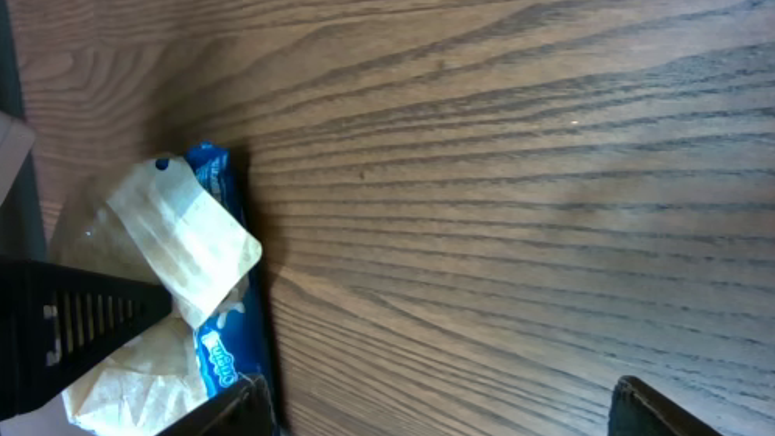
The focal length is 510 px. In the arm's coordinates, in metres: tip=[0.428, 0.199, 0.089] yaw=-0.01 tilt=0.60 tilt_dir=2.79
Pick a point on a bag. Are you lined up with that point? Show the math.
Bag: at (178, 274)
Where the gripper would land if lowered straight down: (591, 264)
Gap right in the image ≈ -0.200 m
Gap up in the image ≈ -0.034 m
Image right, in the arm's axes = (cos(yaw), sin(yaw)) = (cos(-0.01), sin(-0.01)) = (1.000, -0.010)
Image up, in the arm's axes = (-sin(yaw), cos(yaw)) = (0.010, 1.000)
Move = gap right × image right + gap up × image up = -0.200 × (1.000, -0.010) + (-0.034) × (0.010, 1.000) = (-0.200, -0.032) m
New position = tip + move = (0.428, 0.199) + (-0.200, -0.032) = (0.228, 0.167) m
Distance to move = √((-0.200)² + (-0.032)²) = 0.203 m
Lined up (within 0.02 m)? 0.203 ≥ 0.02, so no
